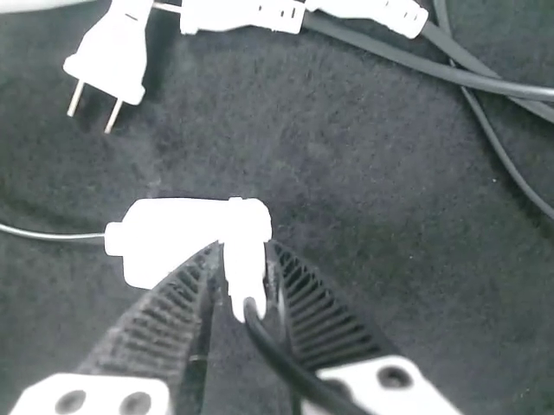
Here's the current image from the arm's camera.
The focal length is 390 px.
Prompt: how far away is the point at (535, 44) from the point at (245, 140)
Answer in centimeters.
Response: About 10.8 cm.

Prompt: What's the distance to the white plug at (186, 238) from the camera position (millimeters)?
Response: 131 mm, roughly.

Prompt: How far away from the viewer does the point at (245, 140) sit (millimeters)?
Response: The camera is 142 mm from the point at (245, 140).

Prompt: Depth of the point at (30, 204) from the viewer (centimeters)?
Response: It's roughly 14.4 cm from the lens.

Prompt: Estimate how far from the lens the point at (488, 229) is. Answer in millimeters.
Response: 154 mm from the camera.

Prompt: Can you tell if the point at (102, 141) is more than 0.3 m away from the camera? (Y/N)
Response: N

